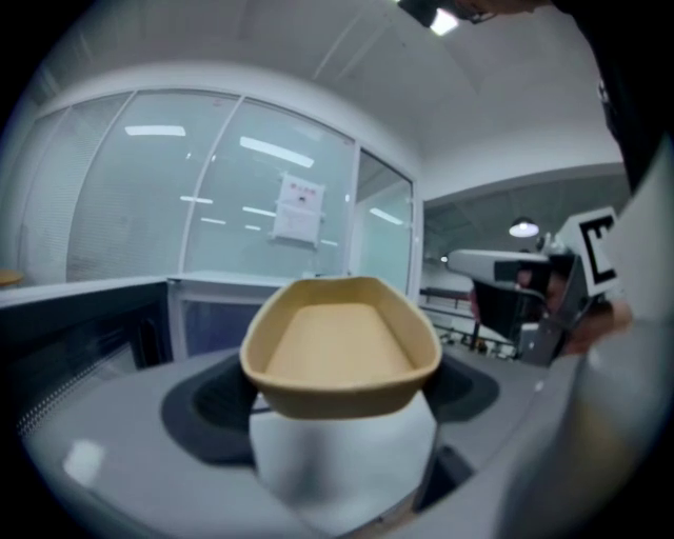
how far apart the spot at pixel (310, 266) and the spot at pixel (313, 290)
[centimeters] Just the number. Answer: 95.3
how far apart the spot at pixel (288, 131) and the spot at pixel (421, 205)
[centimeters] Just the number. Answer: 167.0
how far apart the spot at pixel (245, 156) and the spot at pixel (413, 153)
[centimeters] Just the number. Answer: 204.2
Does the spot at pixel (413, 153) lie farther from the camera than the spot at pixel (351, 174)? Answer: yes
